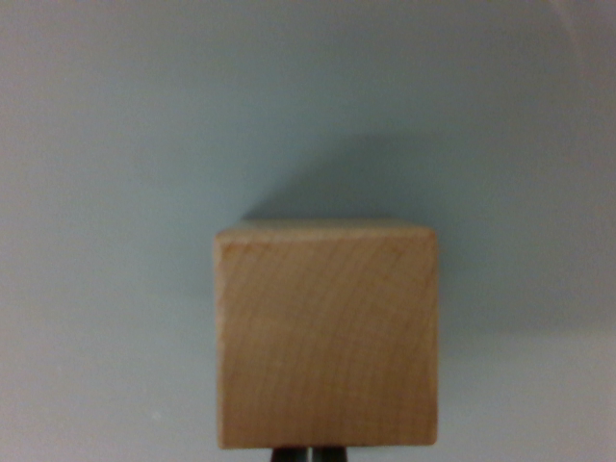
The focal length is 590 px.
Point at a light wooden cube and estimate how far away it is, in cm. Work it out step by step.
Location: (325, 302)
Opposite edges: (217, 334), (436, 330)
Span in the image = √((436 − 217)² + (334 − 330)²) = 219 px
Actual span ≈ 4.2 cm
Depth = focal length × actual span / span in the image = 590 × 4.2 / 219 = 11.3 cm
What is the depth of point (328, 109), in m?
0.152
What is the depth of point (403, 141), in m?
0.153
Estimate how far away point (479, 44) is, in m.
0.152
